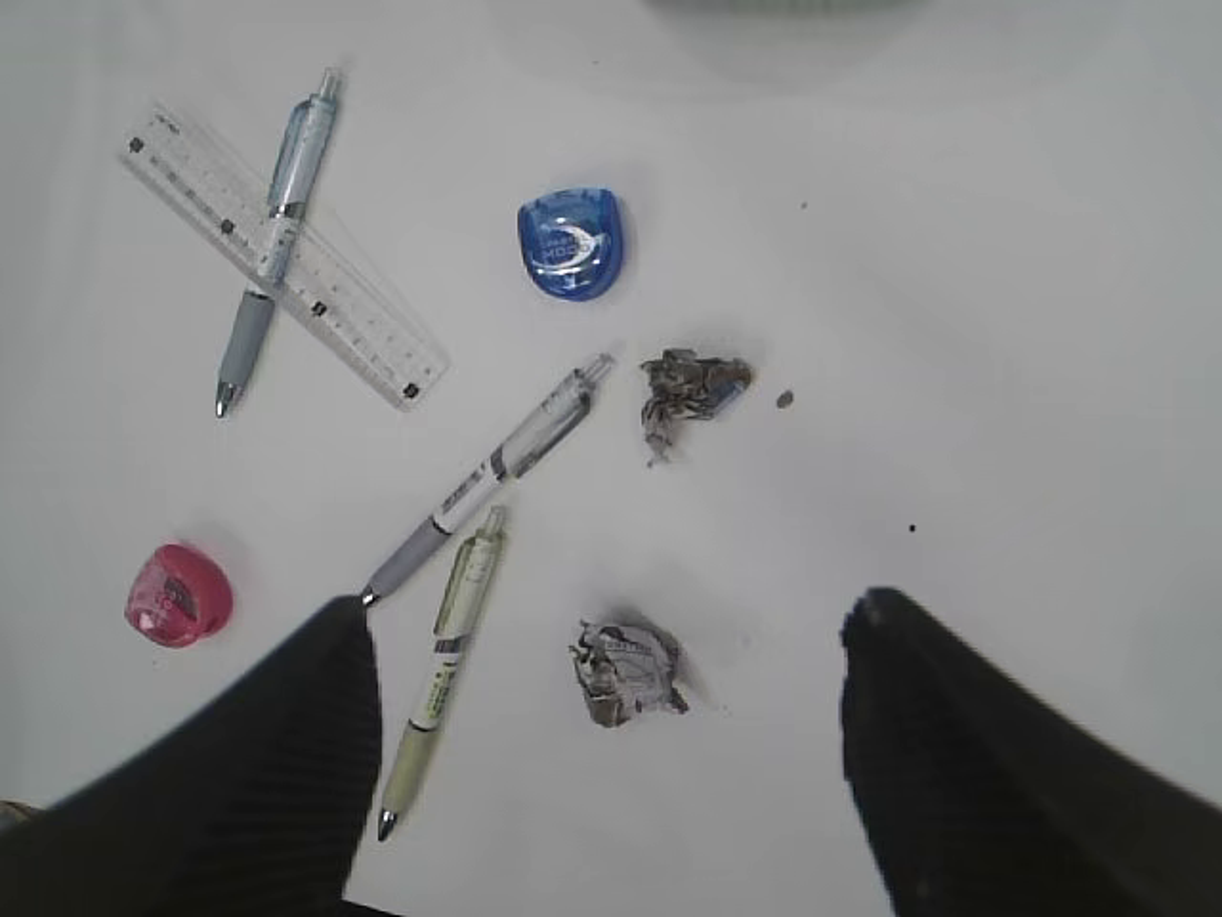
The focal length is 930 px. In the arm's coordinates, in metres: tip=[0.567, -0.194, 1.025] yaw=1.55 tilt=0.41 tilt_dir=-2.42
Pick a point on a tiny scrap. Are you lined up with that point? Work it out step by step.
Tiny scrap: pixel (694, 386)
Spot straight below the gripper: (772, 412)
Gap right in the picture ~ -0.026 m
Gap up in the picture ~ 0.010 m
Picture right, in the arm's axes = (cos(yaw), sin(yaw)) = (cos(1.55), sin(1.55)) = (0.021, 1.000)
Picture up, in the arm's axes = (-sin(yaw), cos(yaw)) = (-1.000, 0.021)
Move = gap right * picture right + gap up * picture up = -0.026 * (0.021, 1.000) + 0.010 * (-1.000, 0.021) = (-0.011, -0.026) m
Goal = tip + move = (0.567, -0.194) + (-0.011, -0.026) = (0.556, -0.220) m
Distance to move = sqrt((-0.011)**2 + (-0.026)**2) = 0.028 m
Lined up (within 0.02 m)? 0.028 >= 0.02, so no
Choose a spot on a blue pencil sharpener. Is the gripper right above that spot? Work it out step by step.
Blue pencil sharpener: pixel (569, 234)
Spot straight below the gripper: (772, 412)
Gap right in the picture ~ -0.073 m
Gap up in the picture ~ 0.065 m
Picture right, in the arm's axes = (cos(yaw), sin(yaw)) = (cos(1.55), sin(1.55)) = (0.021, 1.000)
Picture up, in the arm's axes = (-sin(yaw), cos(yaw)) = (-1.000, 0.021)
Move = gap right * picture right + gap up * picture up = -0.073 * (0.021, 1.000) + 0.065 * (-1.000, 0.021) = (-0.067, -0.072) m
Goal = tip + move = (0.567, -0.194) + (-0.067, -0.072) = (0.500, -0.266) m
Distance to move = sqrt((-0.067)**2 + (-0.072)**2) = 0.098 m
Lined up (within 0.02 m)? 0.098 >= 0.02, so no
